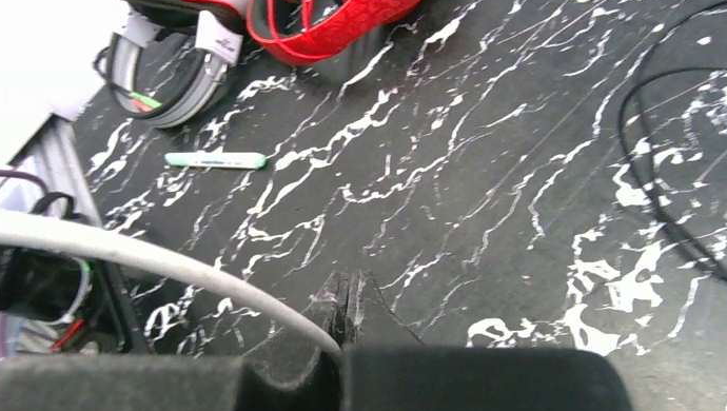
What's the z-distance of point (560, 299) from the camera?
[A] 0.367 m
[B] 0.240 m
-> B
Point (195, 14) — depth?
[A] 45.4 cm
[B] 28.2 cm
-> A
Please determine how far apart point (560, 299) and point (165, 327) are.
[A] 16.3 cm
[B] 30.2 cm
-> B
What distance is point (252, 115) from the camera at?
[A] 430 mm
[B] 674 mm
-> A
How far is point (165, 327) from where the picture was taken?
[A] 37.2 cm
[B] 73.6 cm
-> A
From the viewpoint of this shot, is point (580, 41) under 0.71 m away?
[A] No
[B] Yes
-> B
